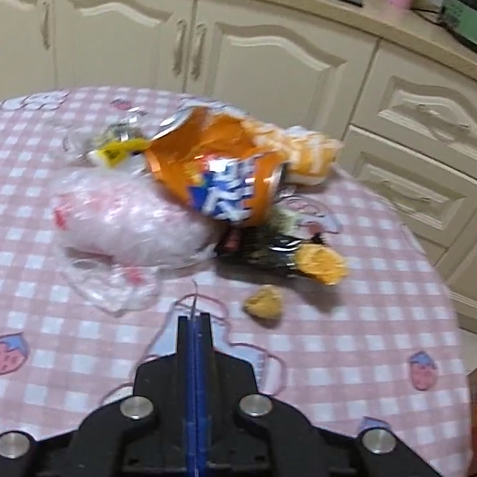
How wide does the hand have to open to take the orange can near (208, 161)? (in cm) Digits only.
9.4
